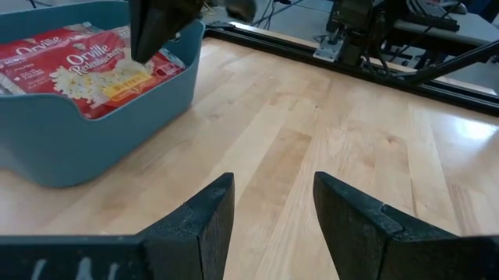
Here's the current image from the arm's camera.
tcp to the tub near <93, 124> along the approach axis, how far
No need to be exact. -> Approx. 0.12 meters
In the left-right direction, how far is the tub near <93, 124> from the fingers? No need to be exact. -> Left 0.15 meters
